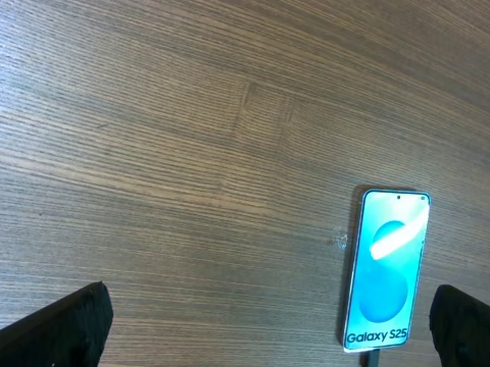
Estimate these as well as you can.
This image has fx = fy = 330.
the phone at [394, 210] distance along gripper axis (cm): 17.5
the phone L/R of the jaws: right
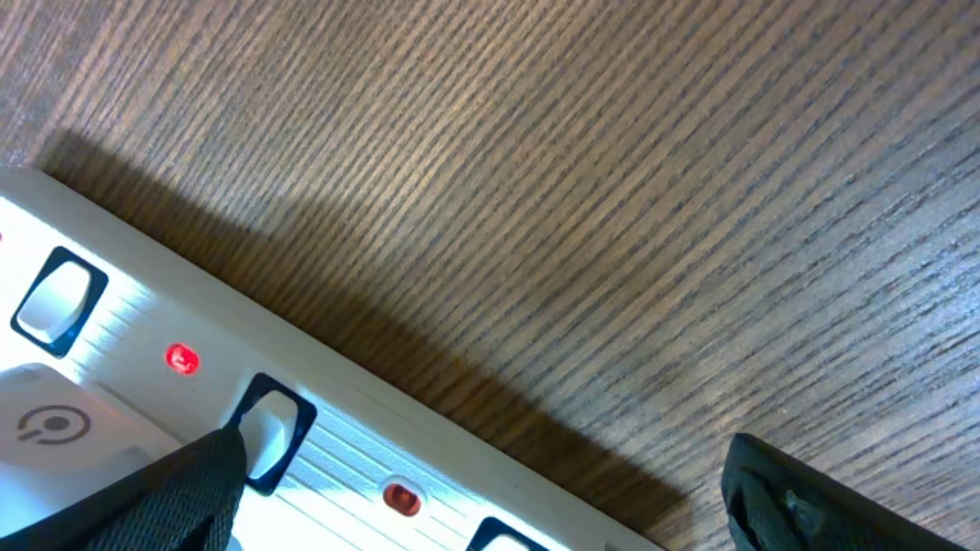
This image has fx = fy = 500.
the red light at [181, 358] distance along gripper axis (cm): 1.2
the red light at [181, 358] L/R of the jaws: left
